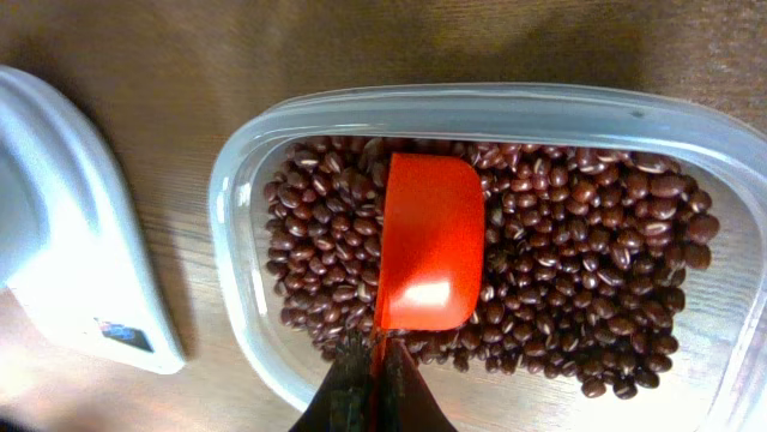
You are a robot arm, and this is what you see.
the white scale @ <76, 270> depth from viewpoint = 26 cm.
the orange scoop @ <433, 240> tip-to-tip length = 5 cm.
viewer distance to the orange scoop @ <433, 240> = 10 cm.
